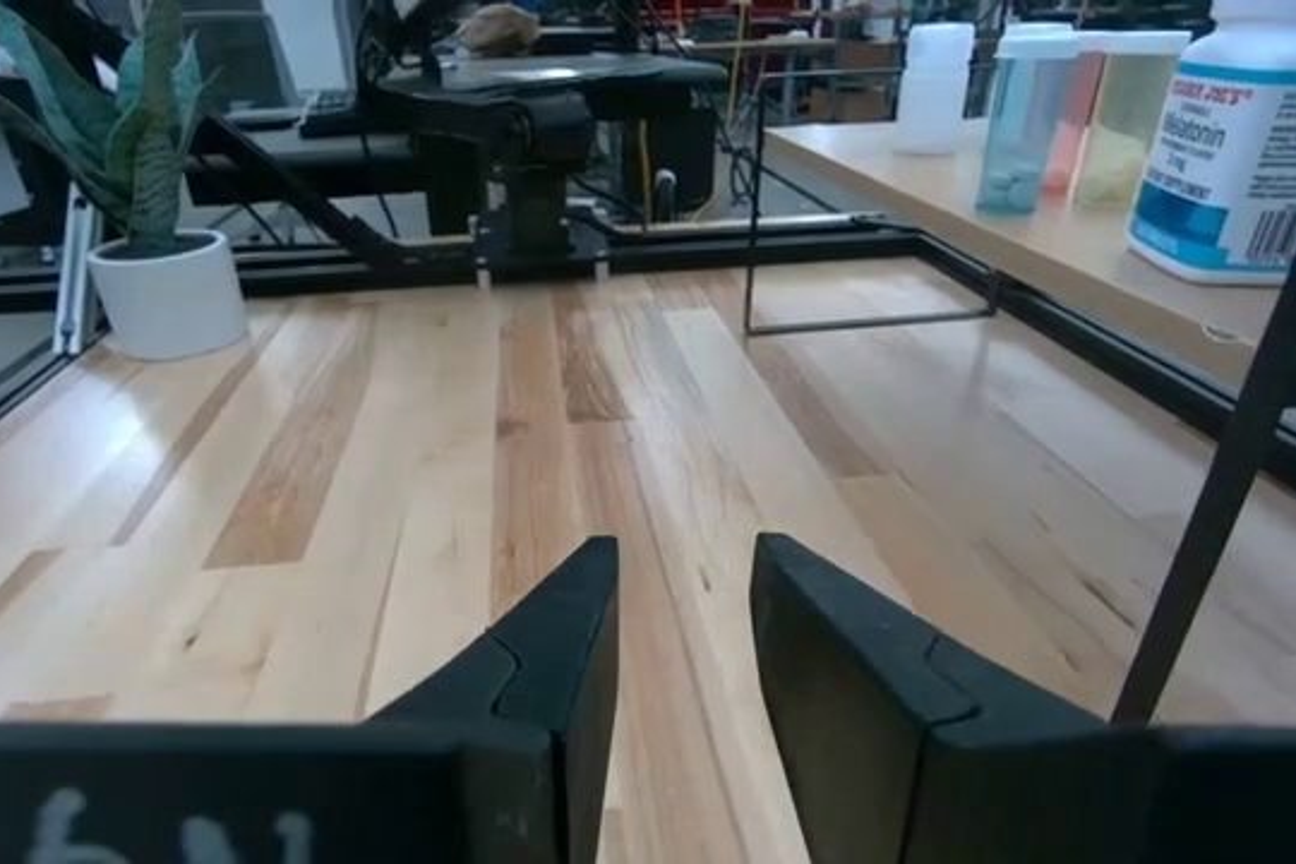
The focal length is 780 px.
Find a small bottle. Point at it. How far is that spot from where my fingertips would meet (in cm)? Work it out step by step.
Where the fingertips would meet: at (687, 570), depth ≈ 10.9 cm
Small bottle: at (1033, 56), depth ≈ 28.2 cm
Forward = object depth - fingertip depth = 28.2 - 10.9 = 17.3 cm
Right of the fingertips ≈ 14.3 cm
Down from the fingertips ≈ -15.8 cm
Distance = √(forward² + right² + down²) = √(17.3² + 14.3² + (-15.8)²) = 27.4 cm
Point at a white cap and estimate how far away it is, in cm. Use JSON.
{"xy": [1146, 37], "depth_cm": 28.6}
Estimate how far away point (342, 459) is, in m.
0.449
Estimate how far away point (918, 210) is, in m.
0.330
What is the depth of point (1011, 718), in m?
0.058
